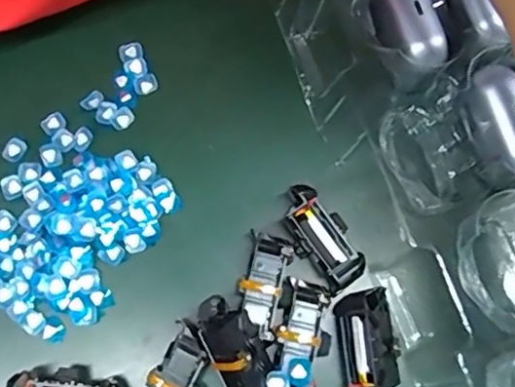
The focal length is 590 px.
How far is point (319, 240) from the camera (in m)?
0.284
